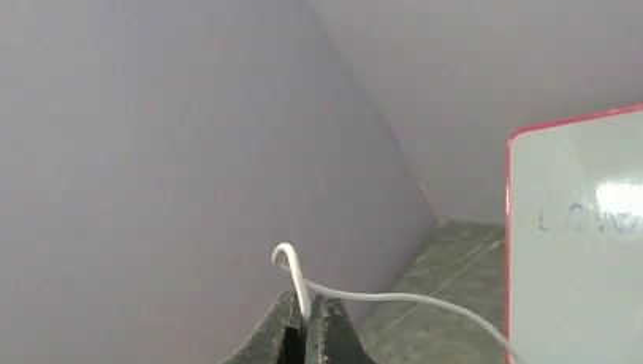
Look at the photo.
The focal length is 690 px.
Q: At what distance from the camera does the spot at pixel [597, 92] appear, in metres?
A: Close to 0.788m.
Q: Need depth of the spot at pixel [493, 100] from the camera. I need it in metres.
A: I'd estimate 0.912m.
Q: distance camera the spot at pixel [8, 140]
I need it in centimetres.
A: Roughly 80.2cm.
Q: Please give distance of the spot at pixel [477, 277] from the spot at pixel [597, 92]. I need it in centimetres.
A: It comes to 34.1cm.
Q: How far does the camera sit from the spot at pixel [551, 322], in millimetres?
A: Roughly 760mm.
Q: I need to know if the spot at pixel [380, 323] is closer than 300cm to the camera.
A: yes
